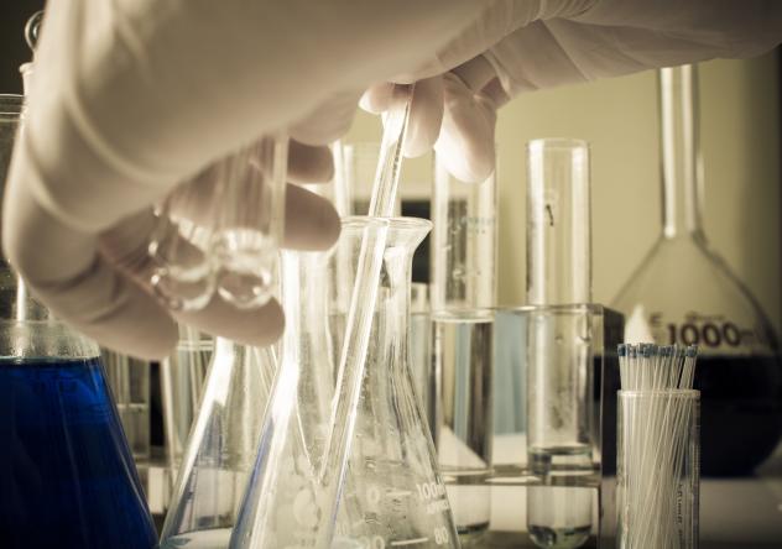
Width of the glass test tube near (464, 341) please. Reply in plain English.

To grasp the glass test tube near (464, 341), the gripper must open about 2.3 centimeters.

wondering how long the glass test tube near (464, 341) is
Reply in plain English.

In the real world, the longest dimension of the glass test tube near (464, 341) is about 15.0 centimeters.

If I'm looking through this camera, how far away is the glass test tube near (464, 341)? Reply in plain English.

The glass test tube near (464, 341) is at a depth of 58.0 centimeters.

